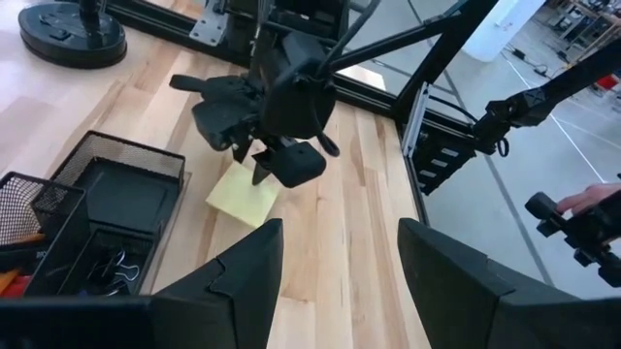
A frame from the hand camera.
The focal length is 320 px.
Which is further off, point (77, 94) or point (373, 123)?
point (373, 123)
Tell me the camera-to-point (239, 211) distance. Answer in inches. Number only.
15.8
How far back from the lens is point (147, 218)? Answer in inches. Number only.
13.9
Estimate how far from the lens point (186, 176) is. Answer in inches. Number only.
16.1
